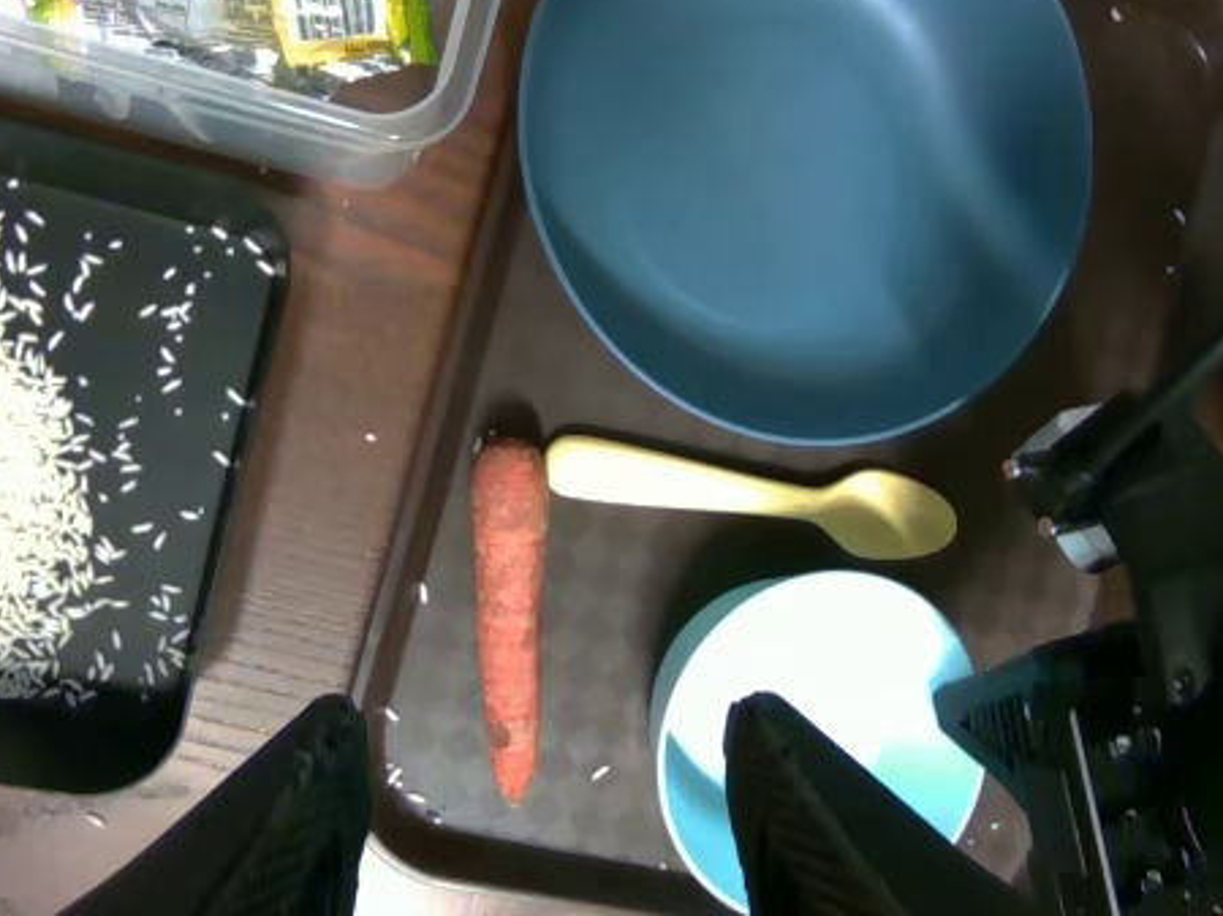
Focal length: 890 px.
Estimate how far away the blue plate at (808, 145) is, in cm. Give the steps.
Actual size ≈ 19.3 cm
Opposite edges: (528, 191), (1088, 191)
Size in the image = 1088 − 528 = 560 px
Depth = focal length × actual size ÷ size in the image = 890 × 19.3 ÷ 560 = 30.7 cm
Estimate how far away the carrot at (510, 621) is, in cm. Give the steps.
Actual size ≈ 12.8 cm
Opposite edges: (510, 441), (510, 803)
Size in the image = 803 − 441 = 362 px
Depth = focal length × actual size ÷ size in the image = 890 × 12.8 ÷ 362 = 31.5 cm
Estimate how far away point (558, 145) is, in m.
0.310
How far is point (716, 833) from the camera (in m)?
0.307
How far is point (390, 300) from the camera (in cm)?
31.0
